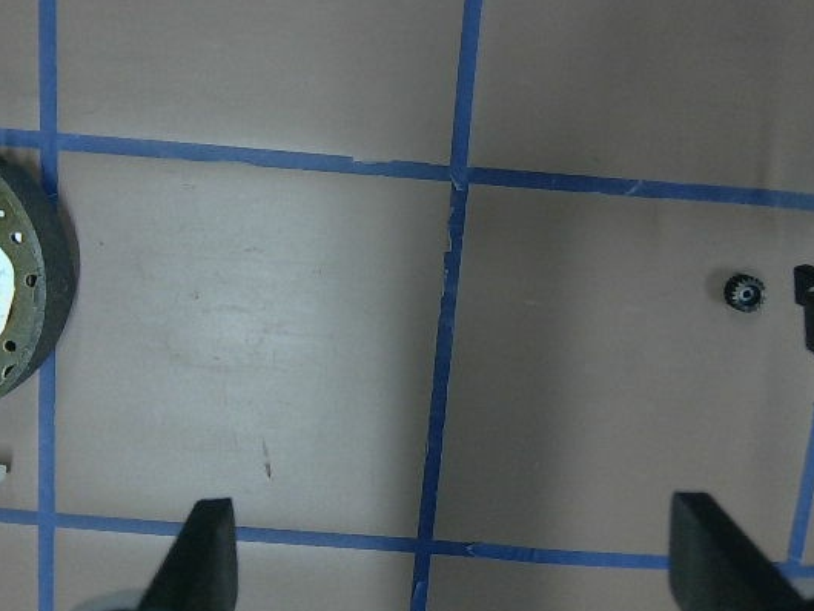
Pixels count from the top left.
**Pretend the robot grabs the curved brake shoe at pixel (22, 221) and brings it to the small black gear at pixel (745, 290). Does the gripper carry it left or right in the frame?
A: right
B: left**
A: right

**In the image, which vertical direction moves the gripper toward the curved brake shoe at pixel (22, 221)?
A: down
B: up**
B: up

